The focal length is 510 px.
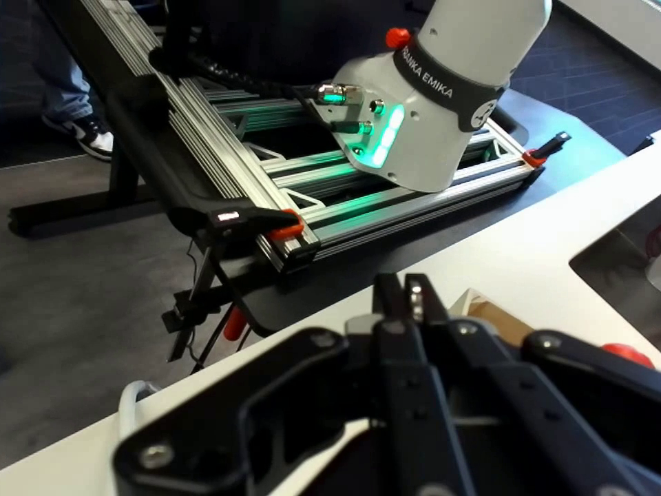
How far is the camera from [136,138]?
0.50m

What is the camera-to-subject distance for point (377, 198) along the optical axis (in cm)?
57.0

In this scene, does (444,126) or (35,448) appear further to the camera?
(35,448)

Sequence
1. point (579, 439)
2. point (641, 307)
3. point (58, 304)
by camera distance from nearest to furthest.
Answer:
point (579, 439) → point (641, 307) → point (58, 304)

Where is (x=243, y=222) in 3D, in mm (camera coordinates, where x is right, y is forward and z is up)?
(-74, 423, 22)

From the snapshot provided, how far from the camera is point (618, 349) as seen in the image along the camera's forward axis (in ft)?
1.56

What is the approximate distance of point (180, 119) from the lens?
562mm

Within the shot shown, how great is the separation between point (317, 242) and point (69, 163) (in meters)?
1.32

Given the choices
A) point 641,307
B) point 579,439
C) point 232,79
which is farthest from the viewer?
point 641,307

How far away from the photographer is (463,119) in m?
0.55

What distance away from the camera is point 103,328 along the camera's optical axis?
1.21 metres

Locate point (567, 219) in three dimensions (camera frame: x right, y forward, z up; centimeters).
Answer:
(31.7, 69.4, 3.8)

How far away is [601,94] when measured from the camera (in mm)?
3647

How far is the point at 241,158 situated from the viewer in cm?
52.7

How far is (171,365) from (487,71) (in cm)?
99.3

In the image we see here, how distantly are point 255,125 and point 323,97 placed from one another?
3.80 inches

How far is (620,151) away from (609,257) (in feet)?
9.23

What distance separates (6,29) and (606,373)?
2.27m

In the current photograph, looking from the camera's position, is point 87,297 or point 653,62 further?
point 653,62

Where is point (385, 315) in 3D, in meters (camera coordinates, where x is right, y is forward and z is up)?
(0.015, 0.138, -0.018)

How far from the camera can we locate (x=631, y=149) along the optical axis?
3172 mm

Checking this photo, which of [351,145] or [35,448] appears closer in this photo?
[351,145]

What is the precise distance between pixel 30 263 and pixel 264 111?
0.96 m
